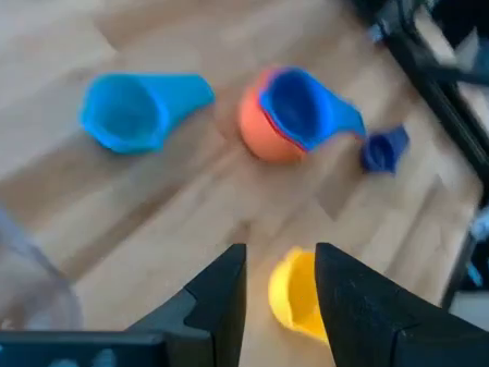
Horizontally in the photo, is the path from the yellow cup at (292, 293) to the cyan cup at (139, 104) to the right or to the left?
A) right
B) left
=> B
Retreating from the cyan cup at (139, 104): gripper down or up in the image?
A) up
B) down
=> B
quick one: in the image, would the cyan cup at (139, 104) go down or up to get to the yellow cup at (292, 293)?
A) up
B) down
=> B
